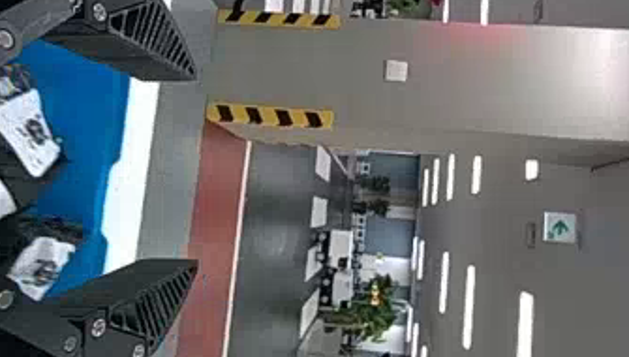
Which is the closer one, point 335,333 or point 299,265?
point 299,265

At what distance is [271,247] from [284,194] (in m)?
0.710

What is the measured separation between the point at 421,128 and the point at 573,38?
41.14 inches

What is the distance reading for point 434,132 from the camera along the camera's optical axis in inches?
94.55

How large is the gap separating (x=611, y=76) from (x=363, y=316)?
788.7 cm

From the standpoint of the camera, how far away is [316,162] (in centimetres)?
719.4

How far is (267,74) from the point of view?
8.375 ft

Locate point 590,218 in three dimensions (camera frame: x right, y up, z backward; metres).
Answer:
(2.059, -0.302, -2.923)

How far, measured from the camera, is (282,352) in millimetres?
5652

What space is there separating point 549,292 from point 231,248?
283.6cm

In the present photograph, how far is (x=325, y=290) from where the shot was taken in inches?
372.59

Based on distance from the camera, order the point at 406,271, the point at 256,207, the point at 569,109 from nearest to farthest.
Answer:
the point at 569,109 < the point at 256,207 < the point at 406,271

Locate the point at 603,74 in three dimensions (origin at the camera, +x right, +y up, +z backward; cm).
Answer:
(166.8, 60.2, -223.1)

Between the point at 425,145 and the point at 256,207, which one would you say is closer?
the point at 425,145

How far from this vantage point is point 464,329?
6.521 metres

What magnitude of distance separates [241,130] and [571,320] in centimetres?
294.8

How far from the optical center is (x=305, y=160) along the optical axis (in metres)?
6.238

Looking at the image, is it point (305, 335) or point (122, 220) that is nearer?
point (122, 220)

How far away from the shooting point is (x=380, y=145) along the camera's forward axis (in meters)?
2.976

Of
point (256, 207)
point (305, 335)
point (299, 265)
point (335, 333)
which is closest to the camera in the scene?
point (256, 207)

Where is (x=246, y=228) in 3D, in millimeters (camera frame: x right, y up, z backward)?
(-598, -443, -3702)

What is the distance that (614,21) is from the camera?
2767 millimetres

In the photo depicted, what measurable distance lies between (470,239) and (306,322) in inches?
131.97
